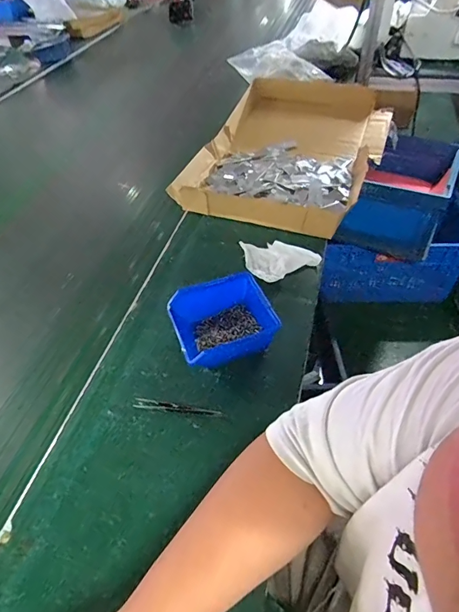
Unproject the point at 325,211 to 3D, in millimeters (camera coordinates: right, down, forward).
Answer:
(184, -181, 771)

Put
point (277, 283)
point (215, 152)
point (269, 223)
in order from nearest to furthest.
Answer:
point (277, 283), point (269, 223), point (215, 152)

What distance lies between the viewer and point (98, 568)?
414 millimetres

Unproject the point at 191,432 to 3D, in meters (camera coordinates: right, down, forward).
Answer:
(-0.047, 0.157, 0.505)

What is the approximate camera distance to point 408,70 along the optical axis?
1.353m

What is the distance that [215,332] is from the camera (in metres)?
0.604

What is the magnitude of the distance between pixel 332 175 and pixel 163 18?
5.763ft

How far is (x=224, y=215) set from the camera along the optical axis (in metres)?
0.800

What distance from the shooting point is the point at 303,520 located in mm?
370

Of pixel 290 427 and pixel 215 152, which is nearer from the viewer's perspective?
pixel 290 427

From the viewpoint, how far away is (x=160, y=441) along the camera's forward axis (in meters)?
0.500

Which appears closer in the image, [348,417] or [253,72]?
[348,417]

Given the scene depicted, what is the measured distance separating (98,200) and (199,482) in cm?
113.0

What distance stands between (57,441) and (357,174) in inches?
30.74

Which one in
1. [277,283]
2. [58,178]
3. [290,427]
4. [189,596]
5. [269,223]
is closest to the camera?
[189,596]

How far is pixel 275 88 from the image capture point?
107.4 cm

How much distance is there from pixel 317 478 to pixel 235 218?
54.1 cm

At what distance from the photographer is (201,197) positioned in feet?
2.601

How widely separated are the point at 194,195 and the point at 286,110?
51.3 cm

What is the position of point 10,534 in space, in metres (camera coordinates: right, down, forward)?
(-0.237, 0.248, 0.439)

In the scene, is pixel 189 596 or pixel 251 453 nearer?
pixel 189 596

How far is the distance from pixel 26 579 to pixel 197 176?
78.9cm

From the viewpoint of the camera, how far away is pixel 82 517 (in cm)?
44.7
